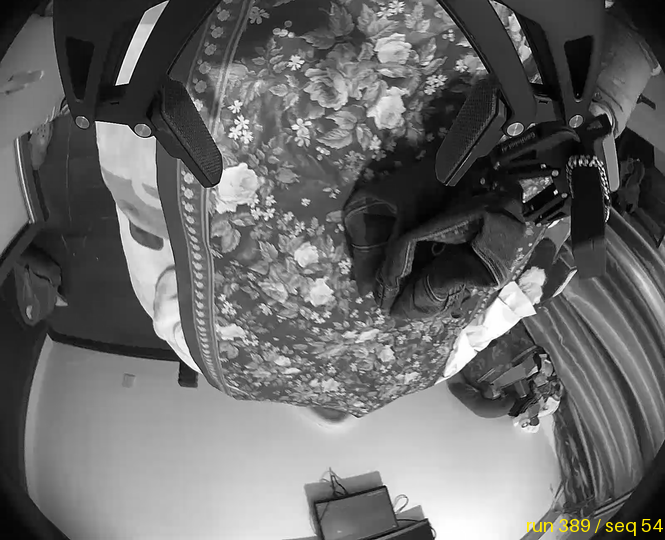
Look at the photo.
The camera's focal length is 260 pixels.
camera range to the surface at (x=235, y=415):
117.1 cm
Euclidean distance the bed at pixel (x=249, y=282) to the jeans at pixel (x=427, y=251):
24.7 cm
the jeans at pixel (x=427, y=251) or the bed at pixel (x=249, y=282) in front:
the jeans
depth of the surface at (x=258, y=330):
42.0 cm
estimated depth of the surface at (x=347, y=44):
16.9 cm
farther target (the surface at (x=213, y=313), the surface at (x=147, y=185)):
the surface at (x=213, y=313)
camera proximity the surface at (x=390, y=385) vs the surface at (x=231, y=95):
the surface at (x=231, y=95)
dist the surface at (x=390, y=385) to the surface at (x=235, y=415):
99.7 cm
